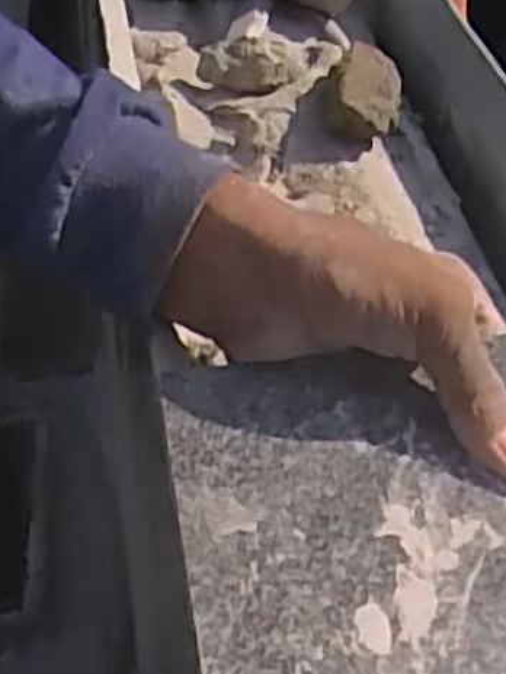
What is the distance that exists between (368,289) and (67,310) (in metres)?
1.404

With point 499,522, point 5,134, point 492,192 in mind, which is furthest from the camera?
point 492,192

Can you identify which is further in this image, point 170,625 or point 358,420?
point 170,625

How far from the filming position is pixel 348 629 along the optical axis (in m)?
0.295

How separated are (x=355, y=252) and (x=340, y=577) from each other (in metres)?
0.105

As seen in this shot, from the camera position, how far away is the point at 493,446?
33.2 cm

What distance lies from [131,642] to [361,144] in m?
0.781

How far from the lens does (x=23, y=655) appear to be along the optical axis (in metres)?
1.116

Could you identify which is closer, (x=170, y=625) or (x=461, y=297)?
(x=461, y=297)

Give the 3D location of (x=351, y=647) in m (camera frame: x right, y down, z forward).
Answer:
(0.028, 0.089, 0.293)

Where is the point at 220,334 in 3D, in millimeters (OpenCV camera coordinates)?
(-12, -1, 359)

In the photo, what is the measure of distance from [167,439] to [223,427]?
0.020 m

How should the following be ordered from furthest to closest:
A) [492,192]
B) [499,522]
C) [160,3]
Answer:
[160,3] → [492,192] → [499,522]

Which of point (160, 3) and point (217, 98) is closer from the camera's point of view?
point (217, 98)

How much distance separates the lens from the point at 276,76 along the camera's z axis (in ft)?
1.781

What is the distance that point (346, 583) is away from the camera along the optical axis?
30.5cm

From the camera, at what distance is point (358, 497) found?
32.5 centimetres

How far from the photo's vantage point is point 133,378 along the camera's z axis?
1333mm

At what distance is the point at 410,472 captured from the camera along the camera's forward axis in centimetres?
33.2

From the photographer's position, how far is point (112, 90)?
352mm

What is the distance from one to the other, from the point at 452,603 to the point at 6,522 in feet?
3.112

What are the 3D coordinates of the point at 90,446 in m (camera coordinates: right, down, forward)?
(-0.214, 0.143, 1.281)

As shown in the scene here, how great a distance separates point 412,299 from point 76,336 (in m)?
1.422
